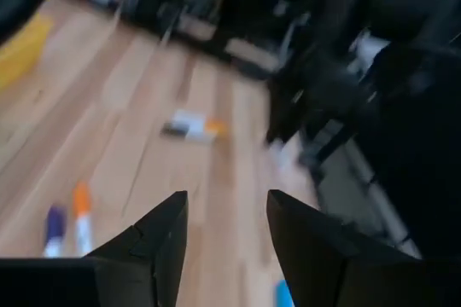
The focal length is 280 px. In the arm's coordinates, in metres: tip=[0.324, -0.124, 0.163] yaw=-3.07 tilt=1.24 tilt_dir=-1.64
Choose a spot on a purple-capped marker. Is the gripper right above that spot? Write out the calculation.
Purple-capped marker: pixel (55, 214)
Going straight down, the gripper lands: below the picture
Error right in the picture ~ -0.091 m
Error up in the picture ~ 0.082 m
Picture right, in the arm's axes = (cos(yaw), sin(yaw)) = (cos(-3.07), sin(-3.07)) = (-0.997, -0.072)
Picture up, in the arm's axes = (-sin(yaw), cos(yaw)) = (0.072, -0.997)
Move = error right * picture right + error up * picture up = -0.091 * (-0.997, -0.072) + 0.082 * (0.072, -0.997) = (0.097, -0.075) m
New position = tip + move = (0.324, -0.124) + (0.097, -0.075) = (0.421, -0.199) m
Distance to move = sqrt(0.097**2 + (-0.075)**2) = 0.123 m
Lined up (within 0.02 m)? 0.123 >= 0.02, so no
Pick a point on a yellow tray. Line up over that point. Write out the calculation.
Yellow tray: pixel (16, 56)
Going straight down, the gripper lands: below the picture
Error right in the picture ~ -0.202 m
Error up in the picture ~ 0.246 m
Picture right, in the arm's axes = (cos(yaw), sin(yaw)) = (cos(-3.07), sin(-3.07)) = (-0.997, -0.072)
Picture up, in the arm's axes = (-sin(yaw), cos(yaw)) = (0.072, -0.997)
Move = error right * picture right + error up * picture up = -0.202 * (-0.997, -0.072) + 0.246 * (0.072, -0.997) = (0.219, -0.231) m
New position = tip + move = (0.324, -0.124) + (0.219, -0.231) = (0.543, -0.355) m
Distance to move = sqrt(0.219**2 + (-0.231)**2) = 0.318 m
Already lined up (within 0.02 m)? 0.318 >= 0.02, so no
